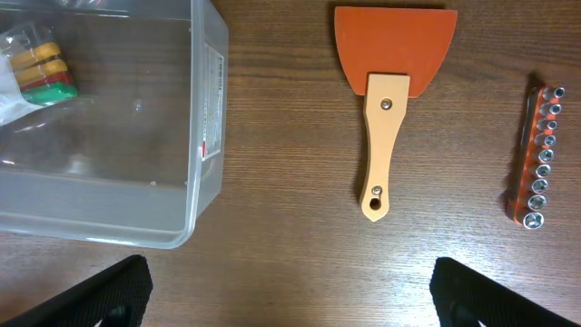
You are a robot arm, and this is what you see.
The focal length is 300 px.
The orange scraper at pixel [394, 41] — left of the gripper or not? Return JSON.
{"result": false}

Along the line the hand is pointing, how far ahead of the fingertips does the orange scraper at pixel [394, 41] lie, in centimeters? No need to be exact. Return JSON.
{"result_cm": 19}

